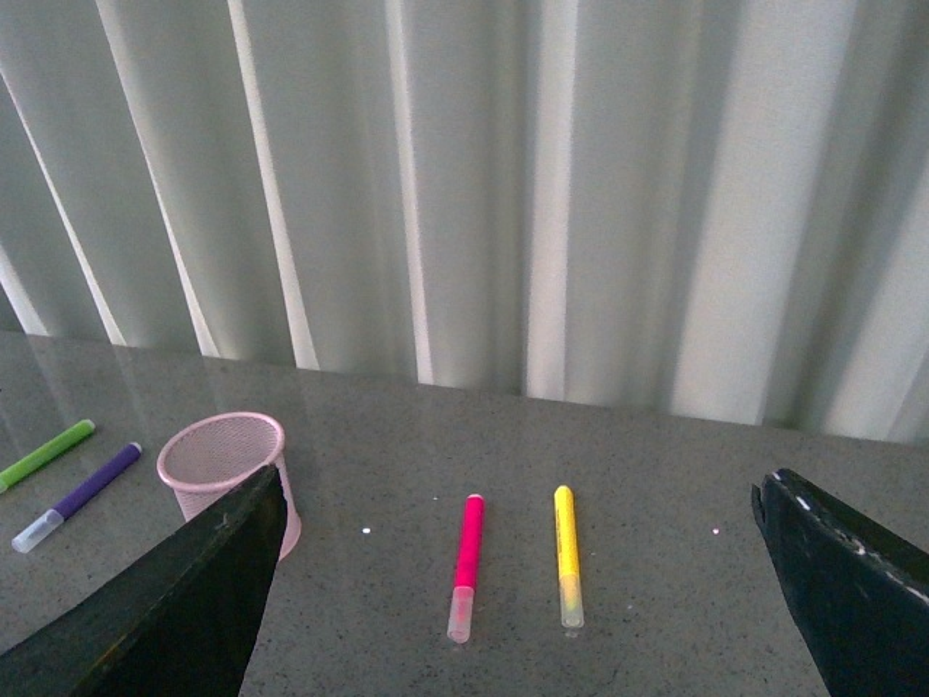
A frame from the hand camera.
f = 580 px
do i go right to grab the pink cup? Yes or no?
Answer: No
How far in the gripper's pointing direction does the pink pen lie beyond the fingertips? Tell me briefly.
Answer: I'd say 24cm.
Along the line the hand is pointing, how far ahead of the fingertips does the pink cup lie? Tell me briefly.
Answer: Estimated 30cm.
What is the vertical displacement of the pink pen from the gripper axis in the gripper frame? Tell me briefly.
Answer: That's 29cm down, gripper frame.
